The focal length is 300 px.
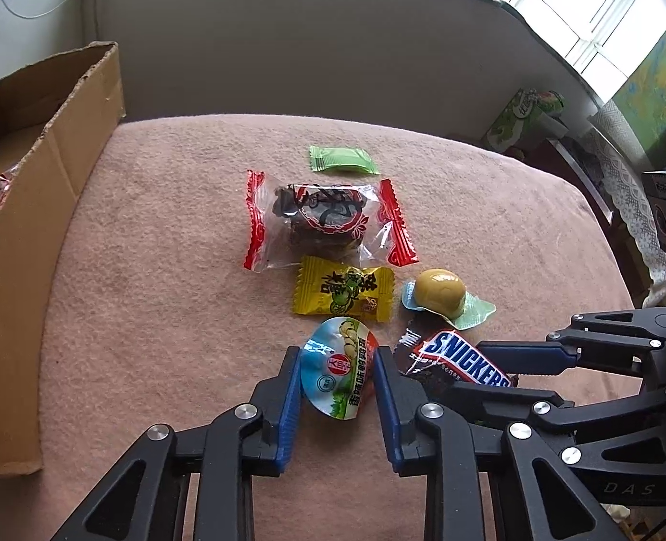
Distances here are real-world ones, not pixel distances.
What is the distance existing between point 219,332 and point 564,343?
173 mm

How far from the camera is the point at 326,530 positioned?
90 millimetres

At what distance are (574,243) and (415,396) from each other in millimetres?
322

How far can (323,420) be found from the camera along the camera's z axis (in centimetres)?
11.7

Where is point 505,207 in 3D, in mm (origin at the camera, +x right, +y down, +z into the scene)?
(157, -59, 235)

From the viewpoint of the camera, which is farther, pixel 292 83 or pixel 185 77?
pixel 292 83

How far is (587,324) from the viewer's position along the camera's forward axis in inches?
4.75

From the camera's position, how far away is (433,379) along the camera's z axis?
120mm

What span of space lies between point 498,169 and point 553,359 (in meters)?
0.22

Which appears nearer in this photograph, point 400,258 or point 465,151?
point 400,258

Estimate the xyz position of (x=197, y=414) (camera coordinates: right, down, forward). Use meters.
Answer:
(-0.056, 0.059, 0.103)

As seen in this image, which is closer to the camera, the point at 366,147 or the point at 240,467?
the point at 240,467

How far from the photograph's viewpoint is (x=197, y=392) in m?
0.11

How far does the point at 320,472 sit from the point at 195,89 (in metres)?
0.69

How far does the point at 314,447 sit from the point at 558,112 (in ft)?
3.31

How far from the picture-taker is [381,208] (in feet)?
0.50

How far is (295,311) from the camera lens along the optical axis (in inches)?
5.35

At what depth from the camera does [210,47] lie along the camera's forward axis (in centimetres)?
42.9

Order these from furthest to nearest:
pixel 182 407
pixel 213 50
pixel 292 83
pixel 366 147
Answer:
pixel 292 83 > pixel 213 50 > pixel 366 147 > pixel 182 407

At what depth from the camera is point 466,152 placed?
258mm

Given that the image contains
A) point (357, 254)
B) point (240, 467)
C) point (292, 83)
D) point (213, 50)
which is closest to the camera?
point (240, 467)

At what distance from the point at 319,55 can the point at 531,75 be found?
0.63 meters

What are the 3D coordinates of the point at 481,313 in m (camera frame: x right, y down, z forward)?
(0.082, 0.023, 0.148)
